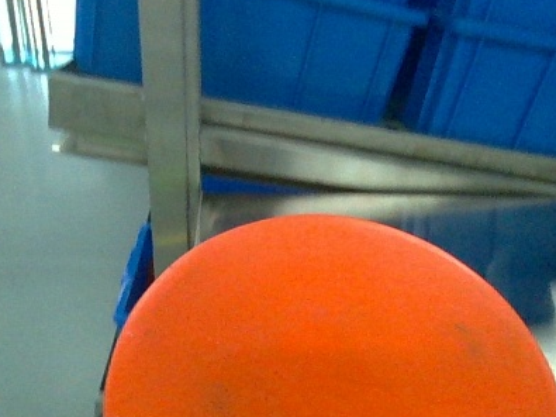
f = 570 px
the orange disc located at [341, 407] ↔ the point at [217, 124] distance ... 70 cm.
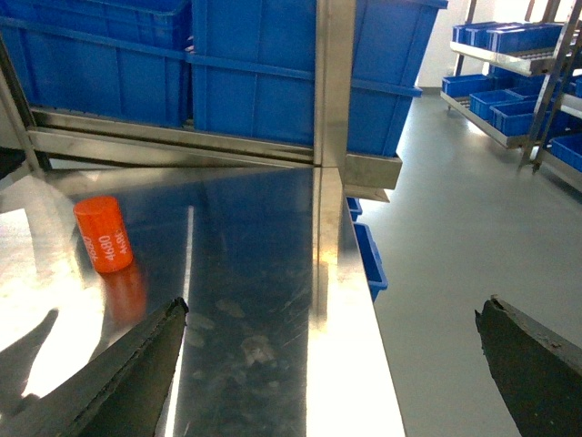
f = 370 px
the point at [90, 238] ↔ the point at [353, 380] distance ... 33 cm.
